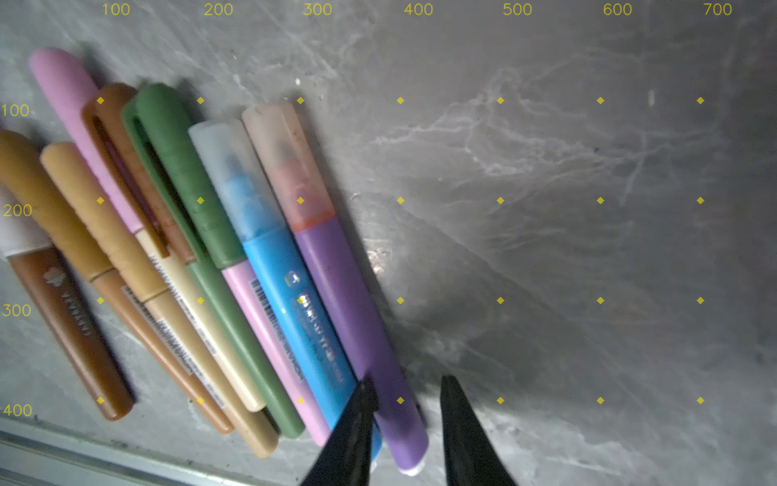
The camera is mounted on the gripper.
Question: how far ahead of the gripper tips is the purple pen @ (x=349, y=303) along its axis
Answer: 1.2 cm

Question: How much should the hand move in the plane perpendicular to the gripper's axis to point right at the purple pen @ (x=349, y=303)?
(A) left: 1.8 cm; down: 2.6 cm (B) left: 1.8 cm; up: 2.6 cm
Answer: (B)

